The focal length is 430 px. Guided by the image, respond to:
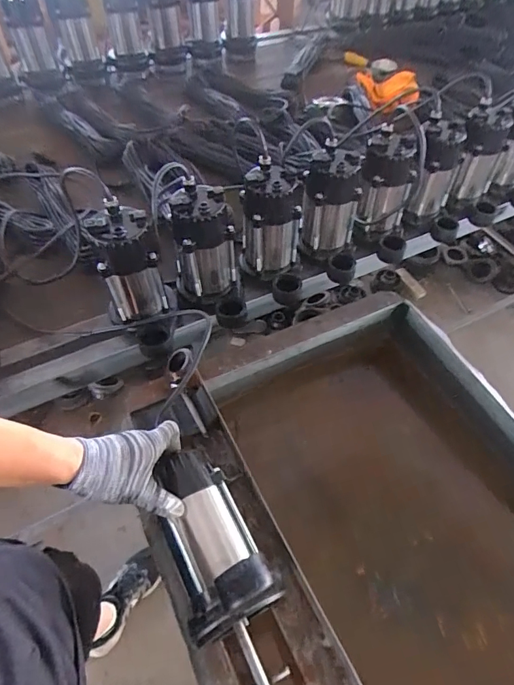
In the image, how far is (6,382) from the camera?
68.8 centimetres

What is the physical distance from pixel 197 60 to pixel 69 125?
1.446ft

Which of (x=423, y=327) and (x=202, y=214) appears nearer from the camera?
(x=202, y=214)

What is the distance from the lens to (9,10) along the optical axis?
1.172 m

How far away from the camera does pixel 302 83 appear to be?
1322 millimetres

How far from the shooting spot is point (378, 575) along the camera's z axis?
0.711 metres

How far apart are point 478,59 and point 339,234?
3.330 ft

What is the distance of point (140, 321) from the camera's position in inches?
28.62

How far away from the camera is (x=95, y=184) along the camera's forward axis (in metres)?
0.901

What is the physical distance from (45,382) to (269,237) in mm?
447

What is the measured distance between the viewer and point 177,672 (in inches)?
41.87

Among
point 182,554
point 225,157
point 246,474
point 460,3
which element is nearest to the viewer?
point 182,554

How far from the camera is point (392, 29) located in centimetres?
143.8

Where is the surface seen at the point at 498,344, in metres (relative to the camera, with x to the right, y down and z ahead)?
(0.939, 0.007, 1.629)

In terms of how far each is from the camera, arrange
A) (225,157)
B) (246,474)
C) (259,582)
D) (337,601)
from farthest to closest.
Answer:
(225,157) > (337,601) > (246,474) > (259,582)

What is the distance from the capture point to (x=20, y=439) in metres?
0.408

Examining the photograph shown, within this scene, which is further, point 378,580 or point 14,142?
point 14,142

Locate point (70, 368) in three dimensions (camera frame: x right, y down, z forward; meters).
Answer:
(-0.310, 0.043, 0.723)

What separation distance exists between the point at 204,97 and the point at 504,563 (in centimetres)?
120.6

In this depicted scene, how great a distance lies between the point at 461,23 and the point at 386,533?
1.605 m

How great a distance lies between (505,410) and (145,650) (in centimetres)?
105.3

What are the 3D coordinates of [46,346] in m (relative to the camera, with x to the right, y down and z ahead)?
(-0.357, 0.006, 0.741)
